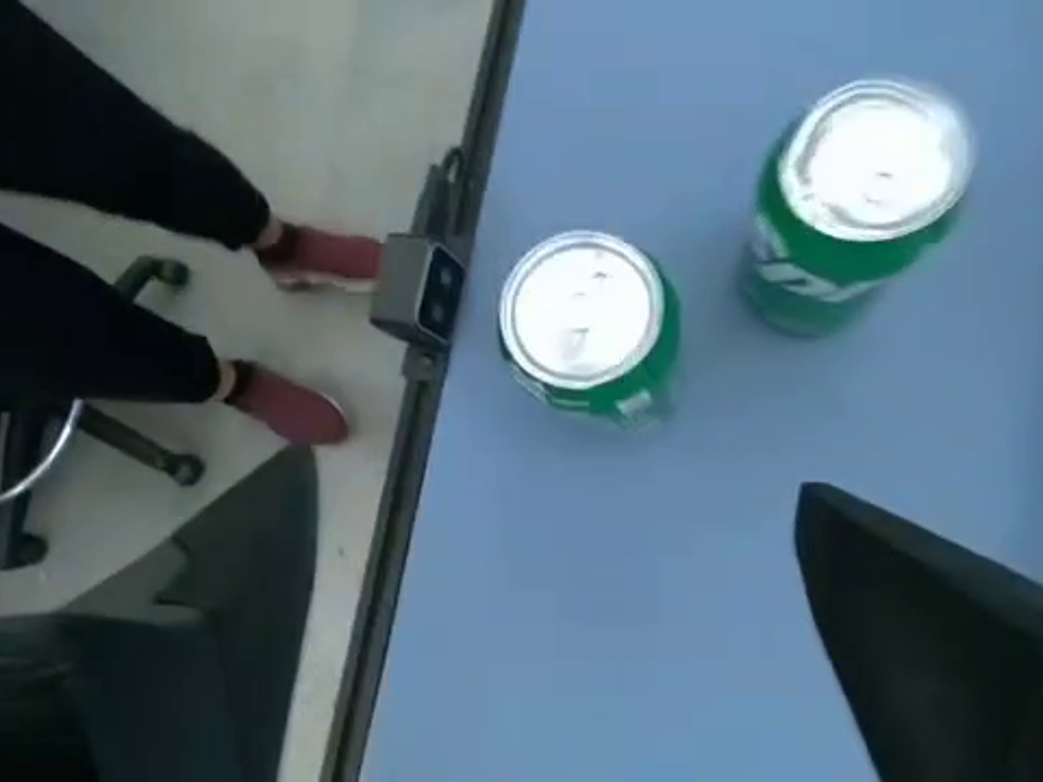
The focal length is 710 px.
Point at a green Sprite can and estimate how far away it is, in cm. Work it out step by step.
Location: (863, 174)
Edges: (788, 133), (907, 266)
Size in pixels = √((907 − 788)² + (266 − 133)²) = 178 px
Actual size ≈ 5.7 cm
Distance from the camera = focal length × actual size ÷ size in pixels = 710 × 5.7 ÷ 178 = 22.7 cm
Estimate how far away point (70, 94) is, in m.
0.745
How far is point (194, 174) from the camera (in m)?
0.930
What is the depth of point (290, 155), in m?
1.321
